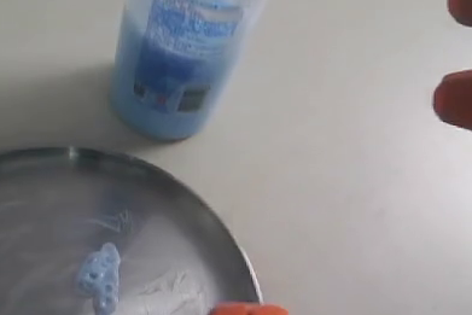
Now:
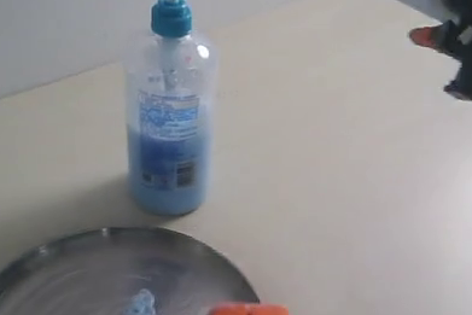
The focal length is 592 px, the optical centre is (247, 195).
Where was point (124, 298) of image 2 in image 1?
[80, 252]
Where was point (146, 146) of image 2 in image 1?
[149, 55]
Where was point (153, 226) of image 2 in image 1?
[133, 150]
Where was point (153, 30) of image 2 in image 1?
out of view
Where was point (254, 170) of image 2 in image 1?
[271, 95]
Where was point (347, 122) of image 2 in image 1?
[393, 51]
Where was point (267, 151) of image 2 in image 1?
[292, 70]
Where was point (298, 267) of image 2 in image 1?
[303, 247]
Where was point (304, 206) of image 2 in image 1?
[323, 162]
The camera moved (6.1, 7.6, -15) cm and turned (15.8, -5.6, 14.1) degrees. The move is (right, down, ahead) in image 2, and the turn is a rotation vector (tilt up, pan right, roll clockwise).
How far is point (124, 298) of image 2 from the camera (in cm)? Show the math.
Same point in image 1: (80, 252)
Lens distortion: small
With the camera's turn undone = (80, 252) rotated by (-15.8, 5.6, -14.1) degrees = (171, 456)
Shift in y = 456 - 298 = 158 px
Pixels from centre = 456 - 195 = 261 px
Depth = (focal length * move down - pixels from centre * move ahead) / shift = (592 * 7.6 - 261 * (-15)) / 158 = (4499.2 - (-3915)) / 158 = 8414.2 / 158 = 53.3 cm
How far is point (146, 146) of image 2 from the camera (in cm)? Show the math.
Same point in image 1: (149, 55)
Lens distortion: small
With the camera's turn undone = (149, 55) rotated by (-15.8, 5.6, -14.1) degrees = (199, 240)
Shift in y = 240 - 146 = 94 px
Pixels from centre = 240 - 195 = 45 px
Depth = (focal length * move down - pixels from centre * move ahead) / shift = (592 * 7.6 - 45 * (-15)) / 94 = (4499.2 - (-675)) / 94 = 5174.2 / 94 = 55.0 cm
